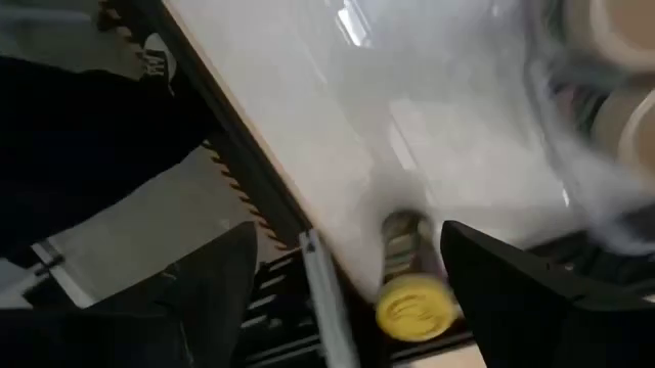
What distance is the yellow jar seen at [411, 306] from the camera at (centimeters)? It's about 21.9 cm away.
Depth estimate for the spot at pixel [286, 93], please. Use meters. That's 0.293 m.
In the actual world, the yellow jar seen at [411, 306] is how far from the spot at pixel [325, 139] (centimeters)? That's roughly 15.8 cm.
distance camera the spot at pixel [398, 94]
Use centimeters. Estimated at 27.5 cm.
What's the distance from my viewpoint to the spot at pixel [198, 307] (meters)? 0.065 m, roughly.
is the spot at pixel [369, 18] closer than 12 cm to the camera no
